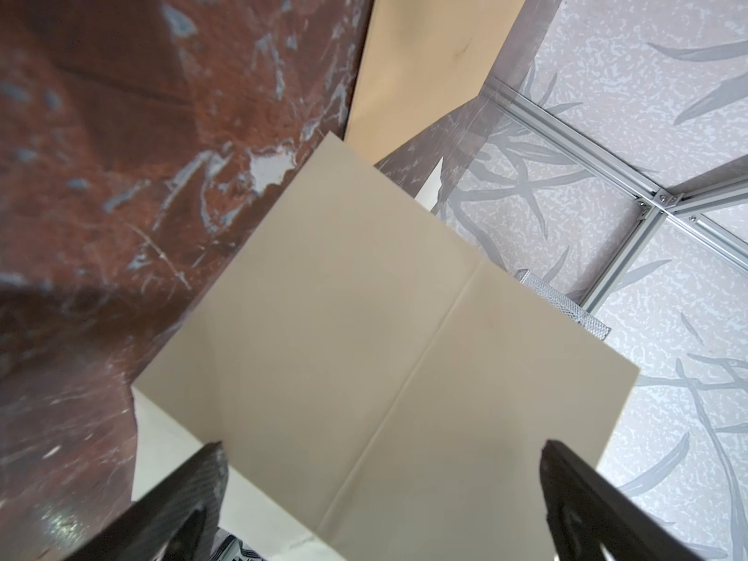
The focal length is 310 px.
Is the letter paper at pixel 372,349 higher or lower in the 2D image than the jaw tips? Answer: higher
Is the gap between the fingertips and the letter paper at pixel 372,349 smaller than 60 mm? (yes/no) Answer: yes
